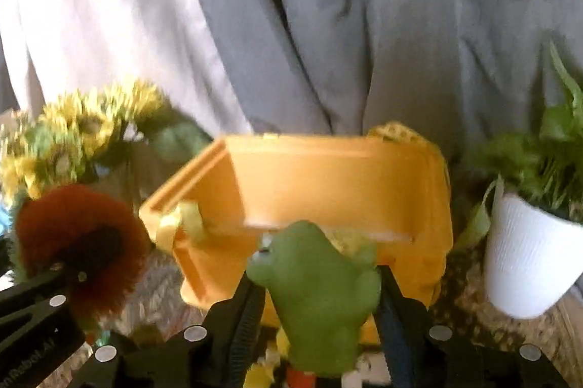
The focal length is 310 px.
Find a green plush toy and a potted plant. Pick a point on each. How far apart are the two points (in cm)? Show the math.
Green plush toy: pixel (324, 293), depth: about 9.9 cm
Potted plant: pixel (560, 185), depth: about 23.7 cm
Gap in the image plane: about 24.0 cm
Depth gap = 23.7 - 9.9 = 13.8 cm
Distance = sqrt(gap in the image plane^2 + depth gap^2) = sqrt(24.0^2 + 13.8^2) = 27.7 cm
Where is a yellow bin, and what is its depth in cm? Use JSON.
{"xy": [251, 185], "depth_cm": 44.5}
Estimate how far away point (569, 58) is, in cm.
21.5
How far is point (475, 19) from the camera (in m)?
0.304
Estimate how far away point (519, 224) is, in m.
0.237
